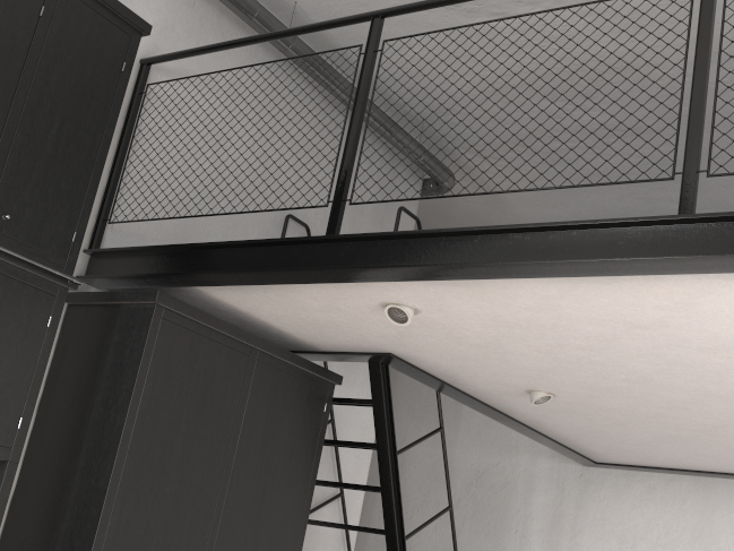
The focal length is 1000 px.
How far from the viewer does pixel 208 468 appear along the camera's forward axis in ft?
15.4

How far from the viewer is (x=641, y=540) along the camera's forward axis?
7030 millimetres

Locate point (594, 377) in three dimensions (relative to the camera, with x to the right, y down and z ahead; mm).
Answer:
(1116, 500, 4861)

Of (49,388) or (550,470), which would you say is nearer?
(49,388)

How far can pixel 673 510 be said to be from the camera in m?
6.98

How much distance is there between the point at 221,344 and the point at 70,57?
1440 millimetres

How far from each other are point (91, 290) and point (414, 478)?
4.10 metres

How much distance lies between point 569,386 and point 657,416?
2.18ft

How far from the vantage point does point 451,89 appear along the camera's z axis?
21.4ft

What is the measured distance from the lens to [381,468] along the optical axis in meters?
5.42

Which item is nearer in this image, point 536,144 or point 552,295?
point 552,295

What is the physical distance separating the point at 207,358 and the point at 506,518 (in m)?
3.80

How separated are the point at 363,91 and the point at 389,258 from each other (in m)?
0.81

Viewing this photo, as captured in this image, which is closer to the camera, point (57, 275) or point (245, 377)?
point (57, 275)

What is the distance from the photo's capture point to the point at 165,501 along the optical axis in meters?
4.48

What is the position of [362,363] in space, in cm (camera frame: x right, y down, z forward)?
(-3, 59, 671)

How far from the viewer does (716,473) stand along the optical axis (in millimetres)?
6747

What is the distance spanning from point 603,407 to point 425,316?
1615mm

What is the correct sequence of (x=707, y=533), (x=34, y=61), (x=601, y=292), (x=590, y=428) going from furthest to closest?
(x=707, y=533), (x=590, y=428), (x=34, y=61), (x=601, y=292)

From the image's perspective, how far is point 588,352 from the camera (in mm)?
4447

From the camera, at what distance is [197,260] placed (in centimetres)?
448

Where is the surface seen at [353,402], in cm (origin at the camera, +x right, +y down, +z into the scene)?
(-7, 69, 548)

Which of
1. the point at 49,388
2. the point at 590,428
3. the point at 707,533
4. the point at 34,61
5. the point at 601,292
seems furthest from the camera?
the point at 707,533
